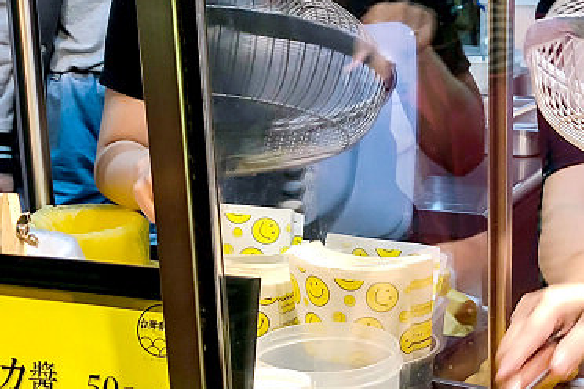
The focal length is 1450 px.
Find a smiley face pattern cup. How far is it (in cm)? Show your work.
Position in the image: (368, 292)
Opposite edges: (291, 270), (432, 309)
Span in pixels = sqrt((432 - 291)**2 + (309 - 270)**2) = 146 px
Real span ~ 9.7 cm
Distance = focal length * real span / span in pixels = 1450 * 9.7 / 146 = 96.3 cm
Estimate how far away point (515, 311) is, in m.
1.115
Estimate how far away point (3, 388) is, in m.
0.879
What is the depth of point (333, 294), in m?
0.942
